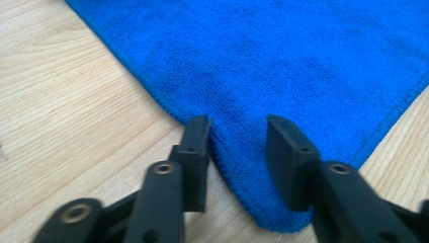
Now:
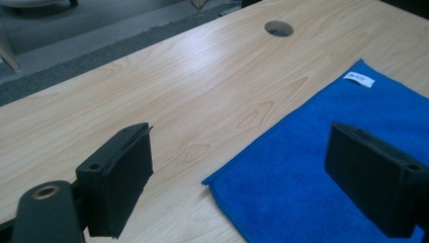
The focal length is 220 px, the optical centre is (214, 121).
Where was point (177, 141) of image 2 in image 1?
out of view
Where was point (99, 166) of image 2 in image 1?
on the gripper
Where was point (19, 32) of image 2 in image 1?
out of view
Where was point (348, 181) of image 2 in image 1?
on the gripper
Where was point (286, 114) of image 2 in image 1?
out of view
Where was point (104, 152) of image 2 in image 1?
on the gripper
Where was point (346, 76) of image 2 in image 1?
out of view
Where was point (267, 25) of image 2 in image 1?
out of view
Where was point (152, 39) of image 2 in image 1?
out of view
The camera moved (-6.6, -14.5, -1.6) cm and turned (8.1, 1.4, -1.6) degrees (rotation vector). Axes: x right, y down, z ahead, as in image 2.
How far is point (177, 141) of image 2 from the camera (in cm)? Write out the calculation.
Match in image 1: out of view, so can't triangulate
Depth by eye ≈ 23.4 cm
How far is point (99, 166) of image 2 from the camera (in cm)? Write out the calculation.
Match in image 1: it moves with the camera, so can't triangulate
Depth by eye ≈ 6.4 cm
